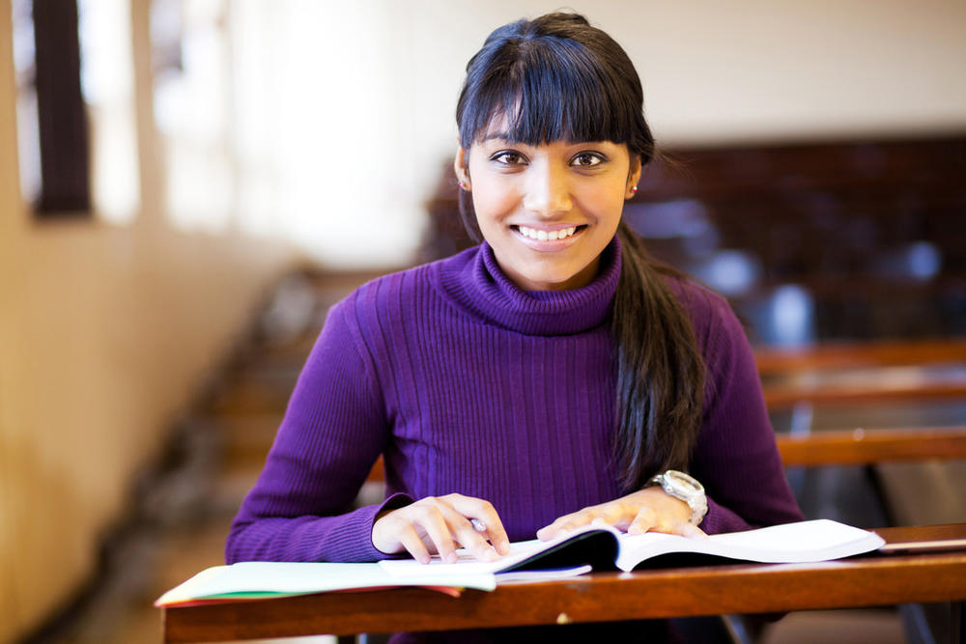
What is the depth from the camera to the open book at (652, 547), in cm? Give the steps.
Opposite edges: (378, 563), (887, 544)
True size across the line of sight ~ 34.2 cm
Size in pixels = sqrt((887 - 378)**2 + (563 - 544)**2) = 509 px
Focal length ~ 2160 px
Depth = focal length * true size / size in pixels = 2160 * 34.2 / 509 = 145.1 cm
